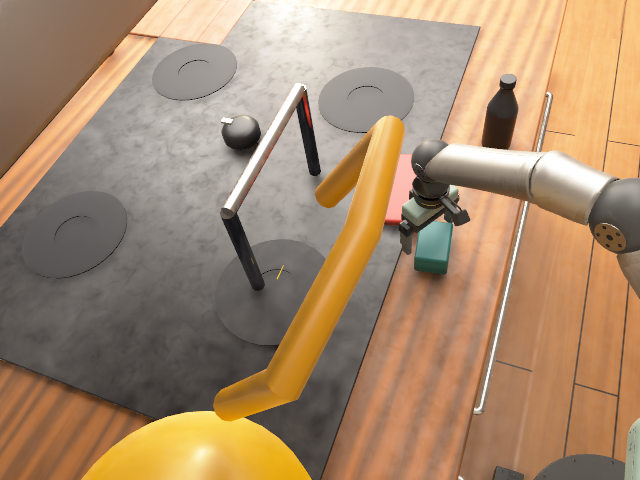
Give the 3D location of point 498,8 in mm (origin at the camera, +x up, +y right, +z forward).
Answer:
(703, 542, 1669)

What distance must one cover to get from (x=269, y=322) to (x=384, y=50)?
2.985ft

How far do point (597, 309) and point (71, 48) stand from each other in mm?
2164

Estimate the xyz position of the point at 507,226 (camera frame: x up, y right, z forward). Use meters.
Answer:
(0.030, 0.415, 1.217)

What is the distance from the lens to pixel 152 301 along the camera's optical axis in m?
1.204

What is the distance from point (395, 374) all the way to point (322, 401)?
0.489 feet

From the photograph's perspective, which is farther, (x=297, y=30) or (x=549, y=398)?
(x=549, y=398)

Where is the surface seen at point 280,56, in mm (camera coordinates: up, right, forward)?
(549, -118, 1646)

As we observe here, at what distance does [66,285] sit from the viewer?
4.124 ft

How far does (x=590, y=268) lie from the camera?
2144 millimetres

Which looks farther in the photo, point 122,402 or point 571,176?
point 122,402

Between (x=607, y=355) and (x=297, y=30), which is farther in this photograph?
(x=607, y=355)

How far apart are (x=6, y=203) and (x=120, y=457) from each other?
1.067m

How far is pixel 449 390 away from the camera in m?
1.025

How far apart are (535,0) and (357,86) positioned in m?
0.646

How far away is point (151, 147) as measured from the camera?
148.6cm

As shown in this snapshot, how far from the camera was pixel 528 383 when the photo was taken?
191.9 centimetres

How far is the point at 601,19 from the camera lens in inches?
117.73

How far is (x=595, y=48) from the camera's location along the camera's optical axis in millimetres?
2863

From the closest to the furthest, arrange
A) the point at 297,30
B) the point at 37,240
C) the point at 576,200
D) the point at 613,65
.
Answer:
the point at 576,200 < the point at 37,240 < the point at 297,30 < the point at 613,65

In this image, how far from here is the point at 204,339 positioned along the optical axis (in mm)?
1136

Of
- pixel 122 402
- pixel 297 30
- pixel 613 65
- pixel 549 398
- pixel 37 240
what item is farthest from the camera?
pixel 613 65

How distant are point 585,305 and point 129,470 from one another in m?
1.895
